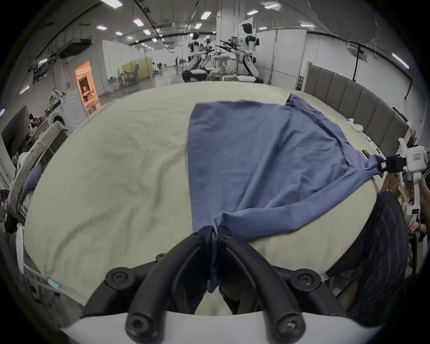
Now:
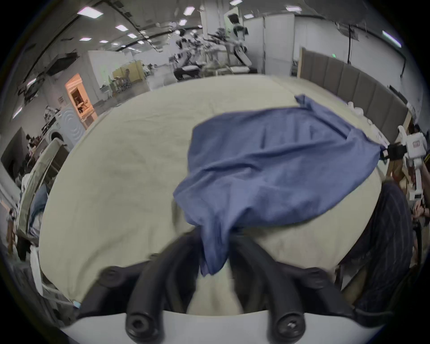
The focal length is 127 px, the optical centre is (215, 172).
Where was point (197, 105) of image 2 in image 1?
hidden
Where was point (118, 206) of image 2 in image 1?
[106, 186]
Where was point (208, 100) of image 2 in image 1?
[210, 100]
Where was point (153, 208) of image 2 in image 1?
[139, 190]
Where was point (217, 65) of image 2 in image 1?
[225, 71]
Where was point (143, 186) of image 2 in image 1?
[133, 169]
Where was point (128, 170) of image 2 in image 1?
[122, 154]
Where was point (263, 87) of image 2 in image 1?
[265, 95]
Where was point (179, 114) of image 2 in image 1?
[181, 109]
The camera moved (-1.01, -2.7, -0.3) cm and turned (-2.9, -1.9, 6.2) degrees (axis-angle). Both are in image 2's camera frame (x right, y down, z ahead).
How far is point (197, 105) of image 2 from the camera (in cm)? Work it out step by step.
Same point in image 1: hidden, so can't triangulate
Depth ~ 42.0 cm
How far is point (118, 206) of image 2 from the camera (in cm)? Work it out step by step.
Same point in image 1: (106, 186)
Lens distortion: too large to triangulate
Depth ~ 19.3 cm
